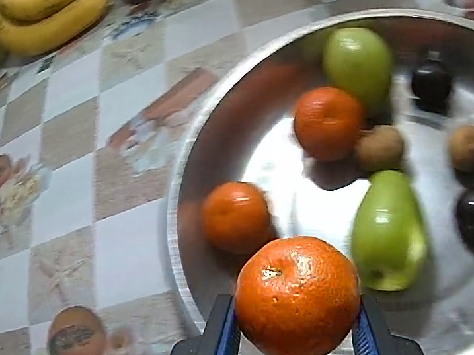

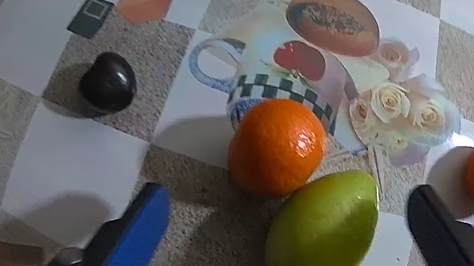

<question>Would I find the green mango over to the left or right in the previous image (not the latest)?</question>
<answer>Right</answer>
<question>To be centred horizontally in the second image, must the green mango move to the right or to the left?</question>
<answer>Left</answer>
